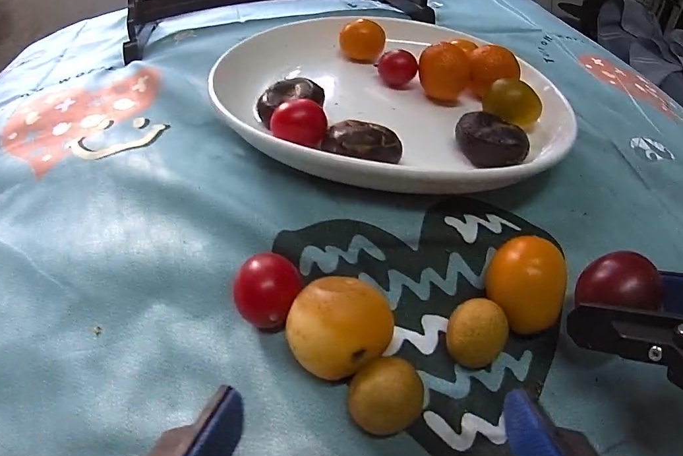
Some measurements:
Operator: Which is longer, physically speaking: the small yellow fruit at column 386, row 396 or the yellow-orange fruit at column 340, row 326?
Robot: The yellow-orange fruit
Operator: To get the plum to the horizontal middle of the wrist-camera image, which way does it need to be moved sideways?
Robot: Left
Operator: Tell me whether the small yellow fruit at column 386, row 396 is left or right of the orange fruit at column 525, row 283 in the image.
Robot: Left
Operator: Along the horizontal axis of the image, is the small yellow fruit at column 386, row 396 left or right of the red tomato at column 265, row 290?
Robot: Right
